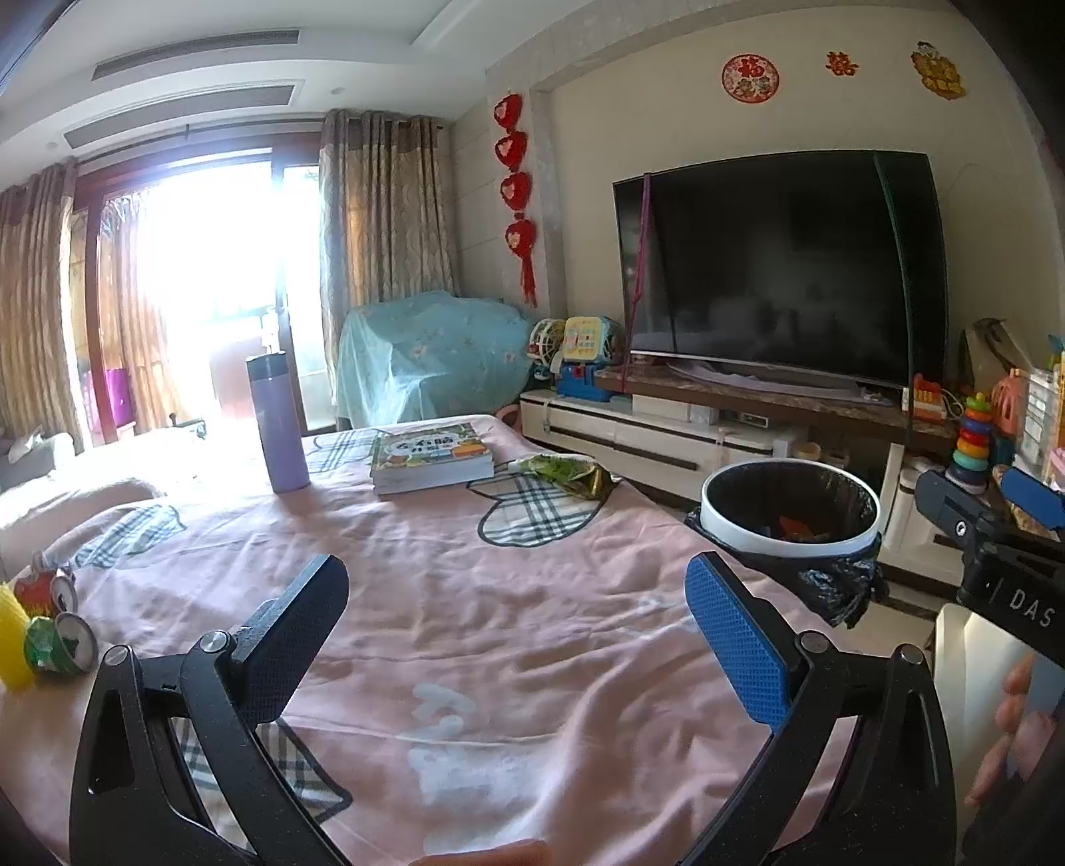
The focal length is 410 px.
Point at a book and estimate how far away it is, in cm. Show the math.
Pixel: (434, 455)
Edge pixels: (371, 465), (490, 450)
Apparent size = √((490 − 371)² + (465 − 450)²) = 120 px
Real size ≈ 15.7 cm
Depth = focal length × real size / apparent size = 410 × 15.7 / 120 = 53.6 cm
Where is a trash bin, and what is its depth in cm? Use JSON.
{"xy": [797, 521], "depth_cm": 40.3}
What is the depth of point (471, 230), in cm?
248.3
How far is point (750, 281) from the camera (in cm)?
110.4
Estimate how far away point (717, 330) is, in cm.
125.8
